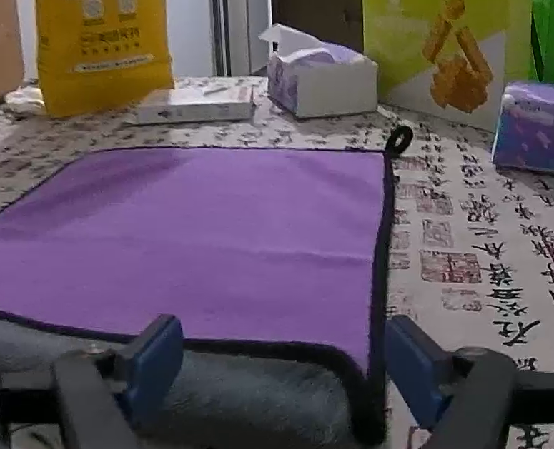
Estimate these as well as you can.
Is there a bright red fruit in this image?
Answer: no
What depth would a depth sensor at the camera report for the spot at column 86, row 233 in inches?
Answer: 13.2 inches
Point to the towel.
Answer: column 198, row 228
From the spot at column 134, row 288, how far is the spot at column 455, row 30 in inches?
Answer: 16.7 inches
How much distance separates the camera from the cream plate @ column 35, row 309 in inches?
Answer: not in the image
